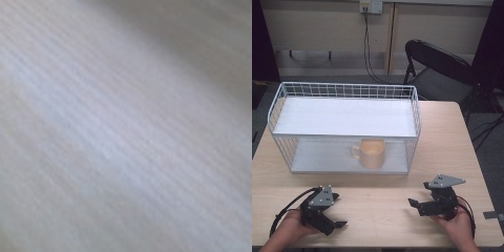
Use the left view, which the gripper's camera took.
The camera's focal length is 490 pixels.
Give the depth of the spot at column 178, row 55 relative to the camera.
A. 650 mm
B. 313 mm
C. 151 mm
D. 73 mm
C.
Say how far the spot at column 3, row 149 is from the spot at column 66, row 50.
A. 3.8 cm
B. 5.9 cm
A.
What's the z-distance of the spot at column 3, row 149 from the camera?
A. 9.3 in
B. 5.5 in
B.
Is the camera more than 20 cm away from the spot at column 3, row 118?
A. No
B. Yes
A.
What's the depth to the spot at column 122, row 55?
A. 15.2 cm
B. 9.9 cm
A.
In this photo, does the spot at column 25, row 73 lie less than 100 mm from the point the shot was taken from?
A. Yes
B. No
B.
